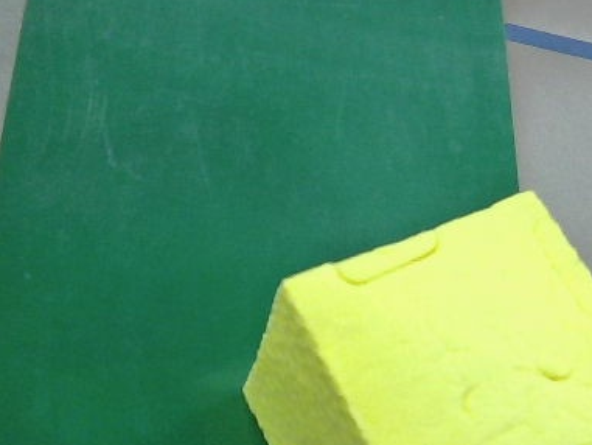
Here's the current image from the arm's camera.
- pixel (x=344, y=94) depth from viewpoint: 219 mm
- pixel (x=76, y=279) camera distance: 179 mm
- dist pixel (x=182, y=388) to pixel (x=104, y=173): 59 mm
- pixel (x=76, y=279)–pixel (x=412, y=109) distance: 112 mm
